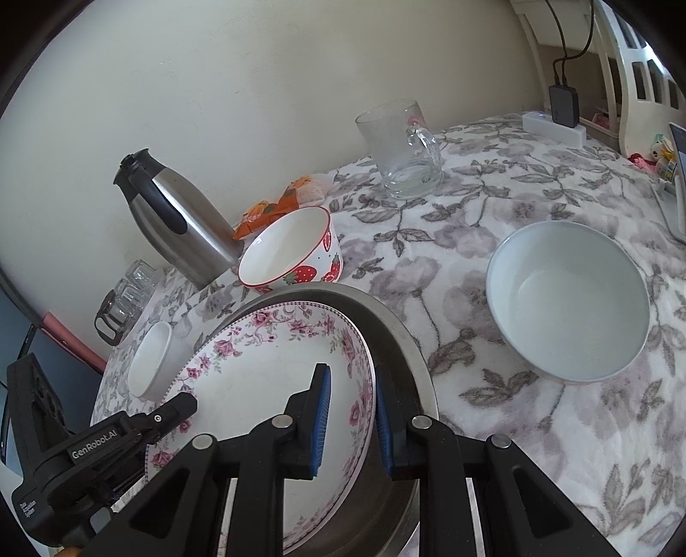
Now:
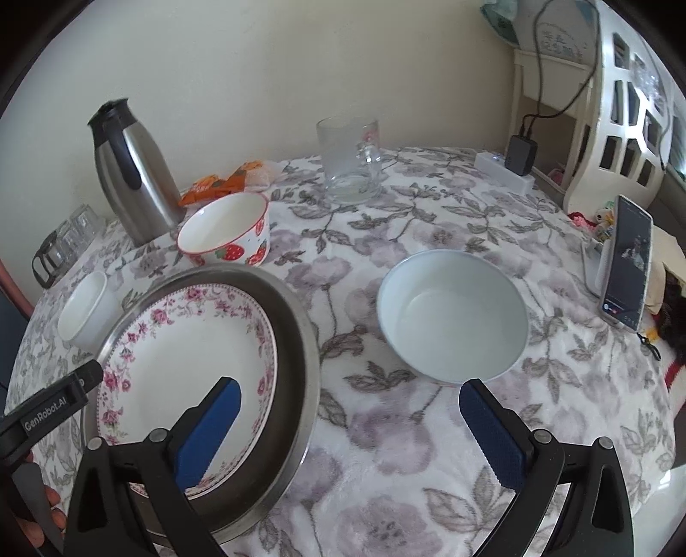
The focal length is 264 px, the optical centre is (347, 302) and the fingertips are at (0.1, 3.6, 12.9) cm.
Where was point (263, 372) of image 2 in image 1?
[356, 396]
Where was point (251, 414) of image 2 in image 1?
[342, 454]
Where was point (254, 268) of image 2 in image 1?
[331, 285]
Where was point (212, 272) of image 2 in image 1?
[282, 294]
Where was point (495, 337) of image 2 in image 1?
[614, 312]
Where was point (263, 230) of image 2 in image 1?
[332, 244]
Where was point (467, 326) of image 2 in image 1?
[582, 305]
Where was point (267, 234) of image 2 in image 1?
[337, 248]
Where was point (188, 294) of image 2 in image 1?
[256, 319]
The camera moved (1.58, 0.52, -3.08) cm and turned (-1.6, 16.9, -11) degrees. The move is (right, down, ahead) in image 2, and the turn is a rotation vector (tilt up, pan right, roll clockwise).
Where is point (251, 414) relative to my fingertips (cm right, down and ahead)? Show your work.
Same point in image 1: (342, 454)
Lens distortion: too large to triangulate
Estimated depth ≈ 15.8 cm
Right of the camera ≈ -6.5 cm
Down from the camera ≈ 7.6 cm
Offset = (right, down, depth) - fingertips = (-6.5, 7.6, 15.8) - (0.1, 3.6, 12.9) = (-6.6, 4.0, 2.9) cm
Is that point where the fingertips would close? no
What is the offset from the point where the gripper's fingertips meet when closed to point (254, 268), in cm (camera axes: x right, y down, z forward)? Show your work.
Same point in image 1: (331, 285)
Lens distortion: small
Without the rotation = (331, 285) rotated by (1.6, -16.9, 11) degrees = (254, 266)
Parallax in y = 266 - 268 = -2 px, too small to triangulate
Estimated depth ≈ 20.8 cm
Right of the camera ≈ -7.7 cm
Down from the camera ≈ -2.8 cm
Offset = (right, down, depth) - fingertips = (-7.7, -2.8, 20.8) - (0.1, 3.6, 12.9) = (-7.8, -6.4, 7.9) cm
Is that point where the fingertips would close? no
